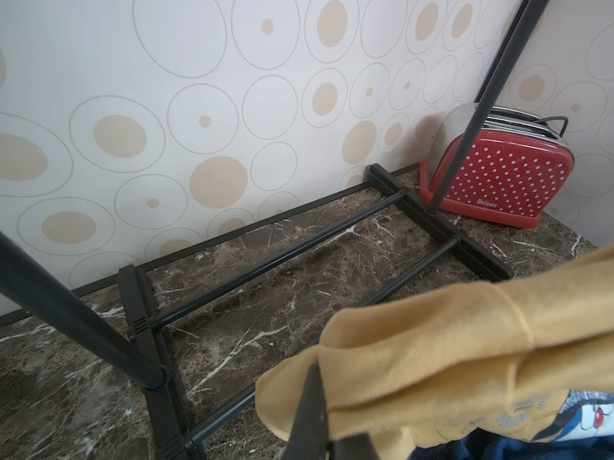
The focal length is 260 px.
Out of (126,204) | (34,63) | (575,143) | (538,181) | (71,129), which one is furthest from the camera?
(575,143)

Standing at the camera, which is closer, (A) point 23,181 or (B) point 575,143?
(A) point 23,181

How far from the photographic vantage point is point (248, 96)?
1.385 ft

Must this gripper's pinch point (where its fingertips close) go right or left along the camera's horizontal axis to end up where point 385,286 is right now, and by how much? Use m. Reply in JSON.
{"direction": "right", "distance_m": 0.130}

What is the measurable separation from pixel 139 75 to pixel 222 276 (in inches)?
11.81

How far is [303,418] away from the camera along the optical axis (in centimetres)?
6.7

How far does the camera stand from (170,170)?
1.432 ft

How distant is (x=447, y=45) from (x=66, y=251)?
0.816 metres

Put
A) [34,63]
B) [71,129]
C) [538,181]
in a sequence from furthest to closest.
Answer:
[538,181] > [71,129] > [34,63]

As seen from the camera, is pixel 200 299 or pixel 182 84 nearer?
pixel 182 84

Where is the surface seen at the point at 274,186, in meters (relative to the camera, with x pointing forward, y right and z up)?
(0.568, -0.067, 0.088)

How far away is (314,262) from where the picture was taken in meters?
0.504

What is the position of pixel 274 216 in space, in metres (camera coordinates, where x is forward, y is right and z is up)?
(0.594, -0.070, 0.030)

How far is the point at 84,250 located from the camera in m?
0.447

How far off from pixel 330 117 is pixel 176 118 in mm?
281

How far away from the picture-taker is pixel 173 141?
1.348 ft

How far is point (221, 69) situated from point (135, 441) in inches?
18.34

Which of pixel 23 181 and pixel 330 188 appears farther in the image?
pixel 330 188

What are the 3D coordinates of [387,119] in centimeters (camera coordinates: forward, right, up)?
(61.0, 19.7, 25.3)

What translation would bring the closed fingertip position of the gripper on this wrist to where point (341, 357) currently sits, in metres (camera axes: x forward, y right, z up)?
(-0.010, 0.004, 0.011)

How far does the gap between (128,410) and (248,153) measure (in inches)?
15.56

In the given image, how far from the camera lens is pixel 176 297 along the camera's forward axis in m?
0.451

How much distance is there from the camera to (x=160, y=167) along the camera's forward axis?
426 mm

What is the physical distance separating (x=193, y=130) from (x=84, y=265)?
0.926ft

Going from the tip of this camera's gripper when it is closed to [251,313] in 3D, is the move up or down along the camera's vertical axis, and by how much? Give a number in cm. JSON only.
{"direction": "down", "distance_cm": 7.9}

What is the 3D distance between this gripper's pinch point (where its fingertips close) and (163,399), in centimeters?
32.2

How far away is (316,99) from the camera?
1.599ft
